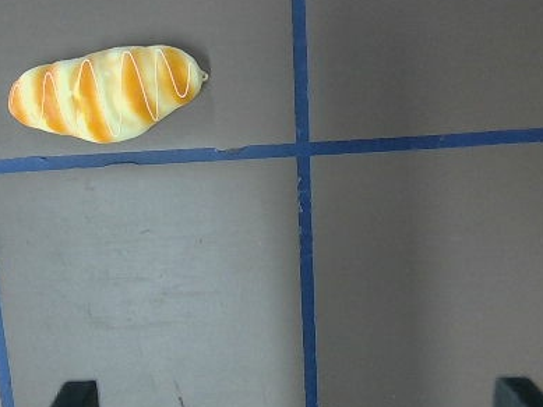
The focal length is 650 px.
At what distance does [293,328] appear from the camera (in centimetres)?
50.1

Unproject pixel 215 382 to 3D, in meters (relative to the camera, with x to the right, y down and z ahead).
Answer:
(-0.044, 0.142, 0.508)

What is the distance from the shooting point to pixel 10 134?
0.471 metres

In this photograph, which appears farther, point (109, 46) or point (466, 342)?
point (466, 342)

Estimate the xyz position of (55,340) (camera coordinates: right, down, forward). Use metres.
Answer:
(-0.169, 0.107, 0.499)

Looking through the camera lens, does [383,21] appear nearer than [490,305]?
Yes

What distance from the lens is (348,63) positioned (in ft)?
1.536

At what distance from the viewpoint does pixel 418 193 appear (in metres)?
0.485

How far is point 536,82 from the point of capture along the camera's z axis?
18.61 inches

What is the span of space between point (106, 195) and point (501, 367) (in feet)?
1.087

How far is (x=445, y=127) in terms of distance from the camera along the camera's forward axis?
1.565 ft

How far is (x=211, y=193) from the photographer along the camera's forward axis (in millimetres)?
482

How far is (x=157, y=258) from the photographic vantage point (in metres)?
0.490

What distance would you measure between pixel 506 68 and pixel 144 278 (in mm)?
303

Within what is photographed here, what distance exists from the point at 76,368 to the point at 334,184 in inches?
9.72

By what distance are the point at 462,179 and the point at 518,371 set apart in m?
0.161

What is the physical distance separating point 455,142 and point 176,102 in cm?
20.2

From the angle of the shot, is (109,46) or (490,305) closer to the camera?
(109,46)

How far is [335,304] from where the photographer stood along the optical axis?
499 millimetres

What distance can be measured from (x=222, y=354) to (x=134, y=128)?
0.188 meters

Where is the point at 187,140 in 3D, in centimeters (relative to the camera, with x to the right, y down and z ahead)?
(-6.1, -4.6, 47.5)
